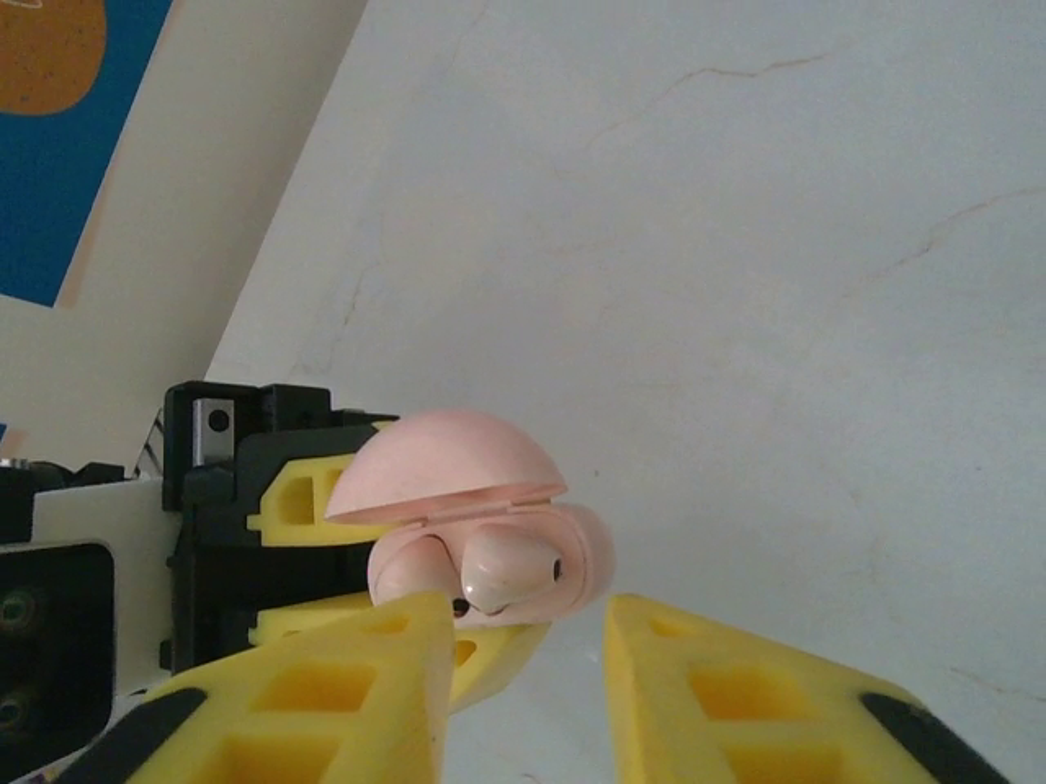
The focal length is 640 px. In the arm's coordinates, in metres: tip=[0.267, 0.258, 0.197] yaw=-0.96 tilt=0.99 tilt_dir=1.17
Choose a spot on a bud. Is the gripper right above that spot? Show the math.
Bud: pixel (515, 572)
Spot straight below the gripper: (850, 610)
Gap right in the image ≈ -0.006 m
Gap up in the image ≈ 0.008 m
Image right, in the arm's axes = (cos(yaw), sin(yaw)) = (cos(-0.96), sin(-0.96)) = (0.574, -0.819)
Image up, in the arm's axes = (-sin(yaw), cos(yaw)) = (0.819, 0.574)
Move = gap right × image right + gap up × image up = -0.006 × (0.574, -0.819) + 0.008 × (0.819, 0.574) = (0.003, 0.010) m
Goal = tip + move = (0.267, 0.258) + (0.003, 0.010) = (0.270, 0.268) m
Distance to move = √(0.003² + 0.010²) = 0.010 m
Lined up (within 0.02 m)? 0.010 < 0.02, so yes
